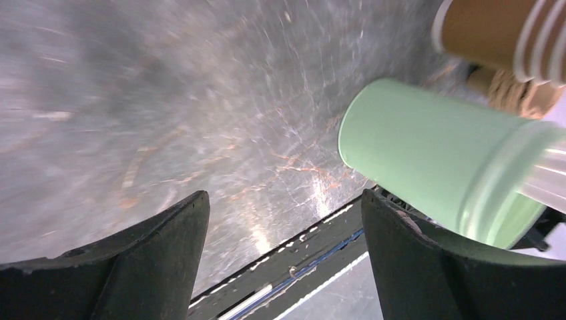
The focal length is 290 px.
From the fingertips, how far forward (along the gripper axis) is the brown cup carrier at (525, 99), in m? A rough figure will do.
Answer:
I'd say 0.18 meters.
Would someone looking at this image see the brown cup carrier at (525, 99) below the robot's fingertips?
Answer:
Nope.
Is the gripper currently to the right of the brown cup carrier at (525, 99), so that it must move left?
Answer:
Nope
